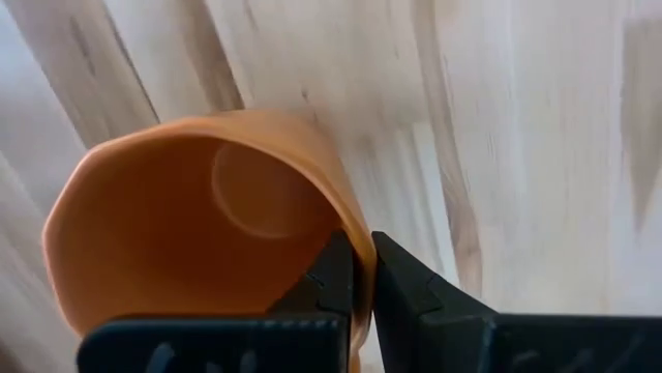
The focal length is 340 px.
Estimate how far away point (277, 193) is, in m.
0.17
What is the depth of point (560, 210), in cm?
18.7
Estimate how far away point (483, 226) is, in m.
0.19
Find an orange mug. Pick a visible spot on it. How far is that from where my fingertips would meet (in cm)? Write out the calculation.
Where the fingertips would meet: at (364, 248), depth ≈ 11.0 cm
Orange mug: at (203, 205), depth ≈ 15.8 cm
Forward = object depth - fingertip depth = 15.8 - 11.0 = 4.8 cm
Right of the fingertips ≈ -7.2 cm
Down from the fingertips ≈ -1.1 cm
Distance = √(forward² + right² + down²) = √(4.8² + (-7.2)² + (-1.1)²) = 8.7 cm
